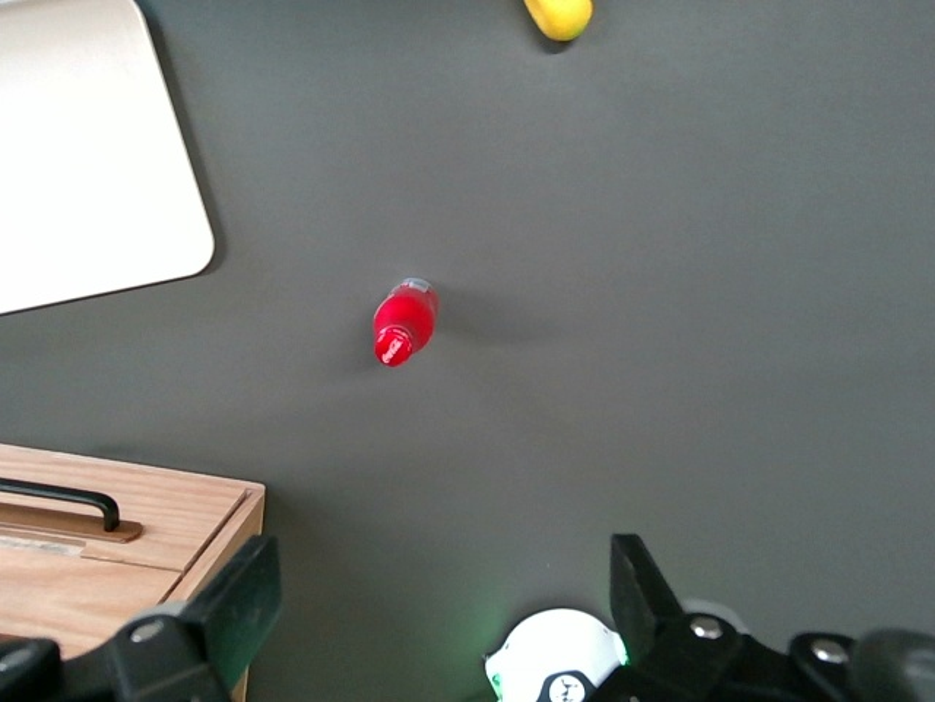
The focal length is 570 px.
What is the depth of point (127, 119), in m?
0.52
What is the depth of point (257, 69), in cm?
52.0
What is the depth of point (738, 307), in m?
0.60
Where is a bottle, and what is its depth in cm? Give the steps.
Position in the image: (403, 321)
Endpoints: (382, 304), (427, 341)
Apparent size = √((427 − 382)² + (341 − 304)²) = 58 px
True size ≈ 5.0 cm
Depth = focal length × true size ÷ apparent size = 570 × 5.0 ÷ 58 = 49.1 cm
